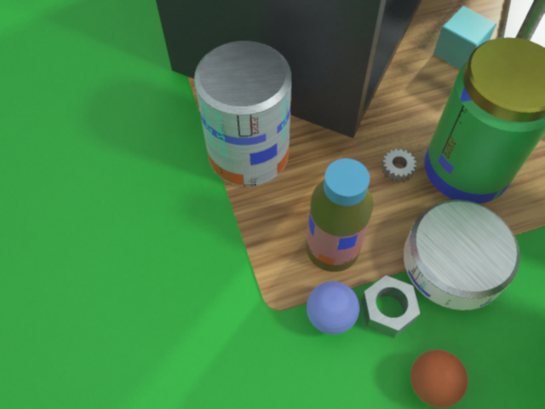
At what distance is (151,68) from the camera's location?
0.579 metres

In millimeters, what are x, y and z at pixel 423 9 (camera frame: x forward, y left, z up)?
(617, -165, 212)

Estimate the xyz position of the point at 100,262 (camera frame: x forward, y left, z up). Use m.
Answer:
(0.473, 0.145, -0.048)

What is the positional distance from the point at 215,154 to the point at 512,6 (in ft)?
1.201

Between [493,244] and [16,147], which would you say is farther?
[16,147]

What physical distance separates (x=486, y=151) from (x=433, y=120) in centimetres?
12.4

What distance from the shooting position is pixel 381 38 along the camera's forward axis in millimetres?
573

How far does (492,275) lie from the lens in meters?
0.426

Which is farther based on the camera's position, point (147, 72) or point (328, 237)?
point (147, 72)

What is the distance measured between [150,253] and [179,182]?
72 mm

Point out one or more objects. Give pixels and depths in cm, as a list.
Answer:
- jar (489, 121): 40.2 cm
- ball (333, 308): 41.1 cm

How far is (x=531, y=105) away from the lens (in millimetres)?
386

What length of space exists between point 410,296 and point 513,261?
0.269ft

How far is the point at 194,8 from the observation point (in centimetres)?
48.4

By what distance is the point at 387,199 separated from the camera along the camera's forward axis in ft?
1.639

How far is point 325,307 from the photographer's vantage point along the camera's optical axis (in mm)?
412

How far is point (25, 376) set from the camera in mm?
427

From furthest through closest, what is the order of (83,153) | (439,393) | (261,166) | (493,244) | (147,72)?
1. (147,72)
2. (83,153)
3. (261,166)
4. (493,244)
5. (439,393)
